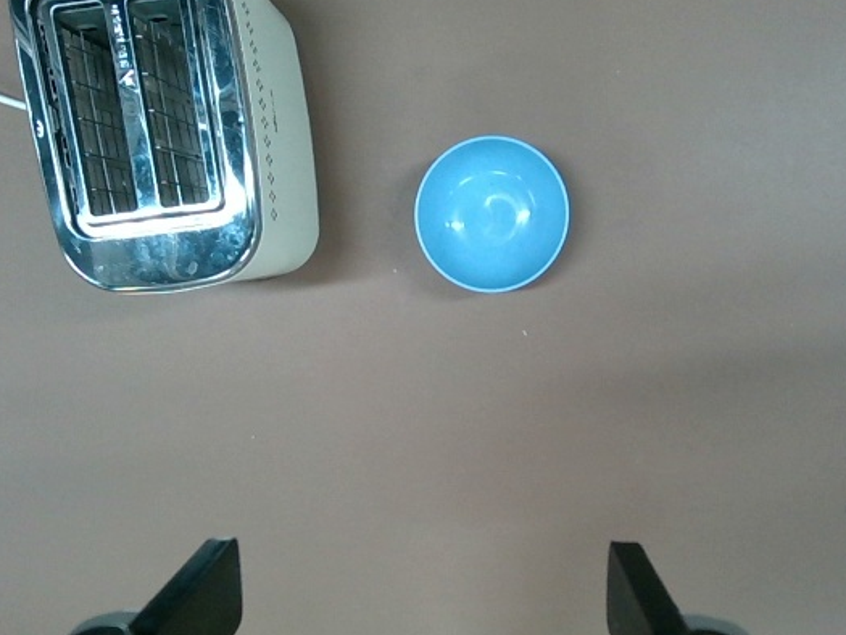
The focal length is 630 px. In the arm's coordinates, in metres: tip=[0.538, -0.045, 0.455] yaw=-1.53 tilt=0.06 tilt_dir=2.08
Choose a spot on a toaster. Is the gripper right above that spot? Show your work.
Toaster: at (161, 78)
Spot straight below the gripper: (477, 352)
Gap right in the image ≈ -0.212 m
Gap up in the image ≈ 0.221 m
Image right, in the arm's axes = (cos(yaw), sin(yaw)) = (cos(-1.53), sin(-1.53)) = (0.041, -0.999)
Image up, in the arm's axes = (-sin(yaw), cos(yaw)) = (0.999, 0.041)
Move = gap right × image right + gap up × image up = -0.212 × (0.041, -0.999) + 0.221 × (0.999, 0.041) = (0.212, 0.221) m
Goal = tip + move = (0.538, -0.045) + (0.212, 0.221) = (0.750, 0.176) m
Distance to move = √(0.212² + 0.221²) = 0.306 m
Lined up (within 0.02 m)? 0.306 ≥ 0.02, so no
